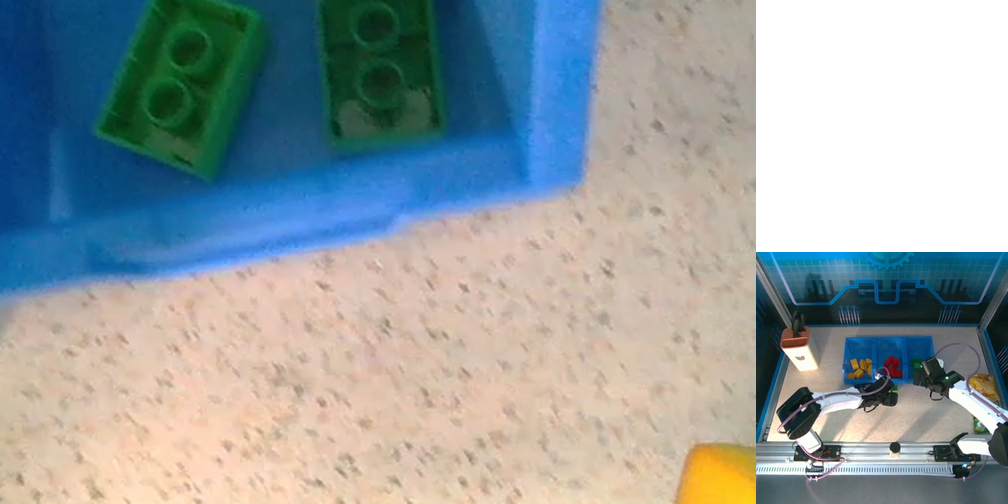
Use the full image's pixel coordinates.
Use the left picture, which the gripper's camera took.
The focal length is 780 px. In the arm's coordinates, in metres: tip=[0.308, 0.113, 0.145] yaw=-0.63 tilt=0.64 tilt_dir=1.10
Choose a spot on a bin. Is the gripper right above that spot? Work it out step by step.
Bin: pixel (561, 15)
Spot straight below the gripper: (371, 400)
Offset right in the picture ~ 0.040 m
Offset up in the picture ~ 0.072 m
Picture right, in the arm's axes = (cos(yaw), sin(yaw)) = (cos(-0.63), sin(-0.63)) = (0.808, -0.589)
Picture up, in the arm's axes = (-sin(yaw), cos(yaw)) = (0.589, 0.808)
Move = offset right * picture right + offset up * picture up = 0.040 * (0.808, -0.589) + 0.072 * (0.589, 0.808) = (0.075, 0.035) m
Target = tip + move = (0.308, 0.113) + (0.075, 0.035) = (0.383, 0.148) m
Length of the move = sqrt(0.075**2 + 0.035**2) = 0.083 m
Lined up (within 0.02 m)? 0.083 >= 0.02, so no
